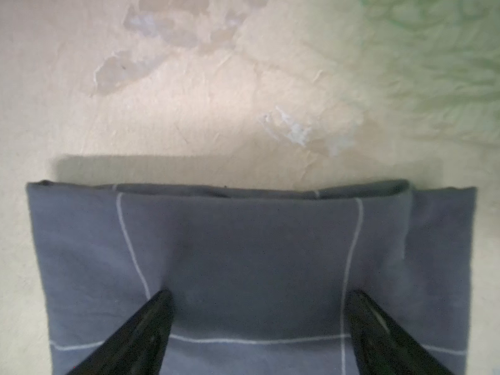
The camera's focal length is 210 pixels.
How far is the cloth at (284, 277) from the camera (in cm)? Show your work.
Real span ≈ 20.5 cm
Edges: (41, 278), (470, 277)
Span in pixels = √((470 - 41)² + (278 - 277)²) = 429 px
Depth = focal length · real span / span in pixels = 210 · 20.5 / 429 = 10.0 cm
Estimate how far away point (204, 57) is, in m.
0.095
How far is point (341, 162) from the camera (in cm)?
9.9
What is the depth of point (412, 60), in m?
0.093
